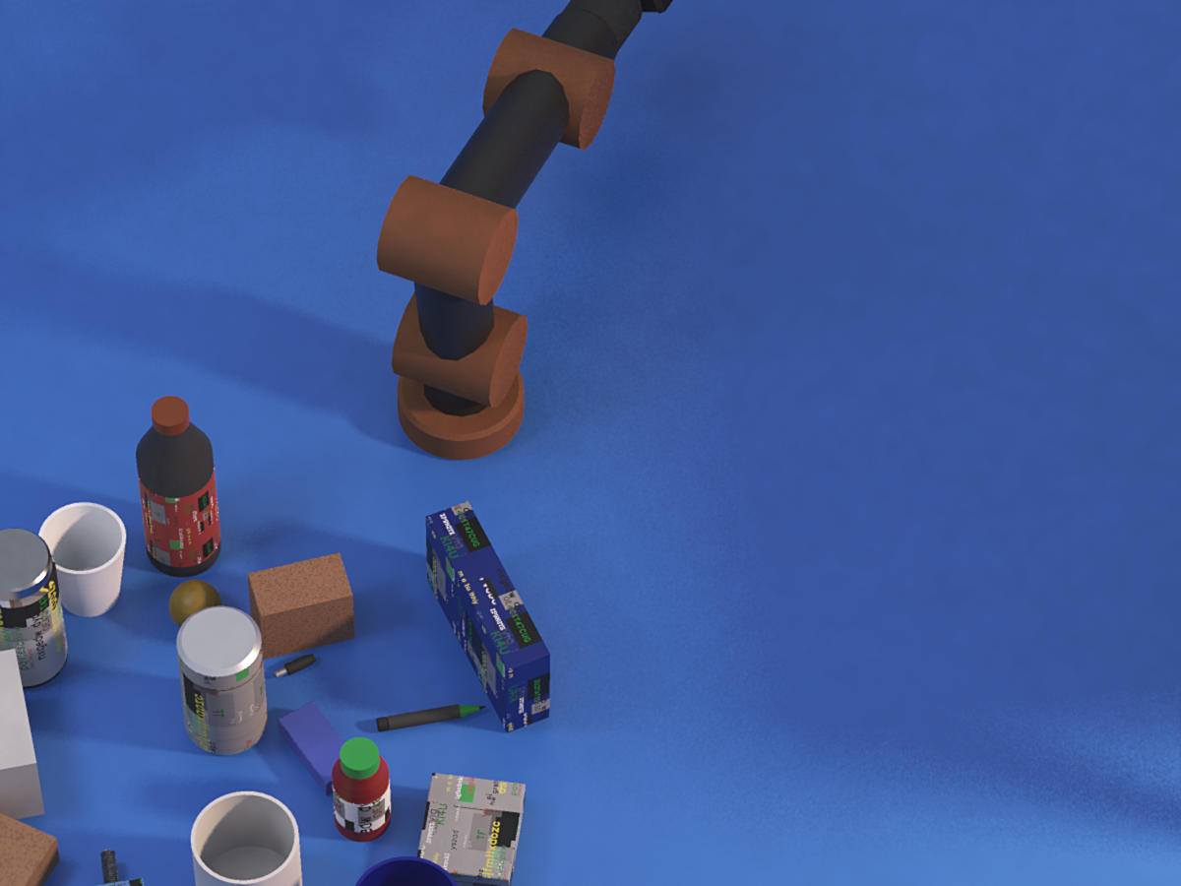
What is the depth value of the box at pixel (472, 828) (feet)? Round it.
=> Approximately 11 ft.
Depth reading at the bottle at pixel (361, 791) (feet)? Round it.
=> Depth: 11 ft.
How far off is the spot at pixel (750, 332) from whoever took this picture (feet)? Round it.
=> Its depth is about 12 ft.
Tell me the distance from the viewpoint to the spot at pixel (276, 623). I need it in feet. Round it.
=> 12 ft.
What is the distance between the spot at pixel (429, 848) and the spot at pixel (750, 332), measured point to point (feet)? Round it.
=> roughly 2 ft
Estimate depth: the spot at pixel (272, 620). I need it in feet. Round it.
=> Maybe 12 ft.
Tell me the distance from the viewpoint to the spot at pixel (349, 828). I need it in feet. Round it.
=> 11 ft.
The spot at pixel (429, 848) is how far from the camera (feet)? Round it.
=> It's 11 ft away.
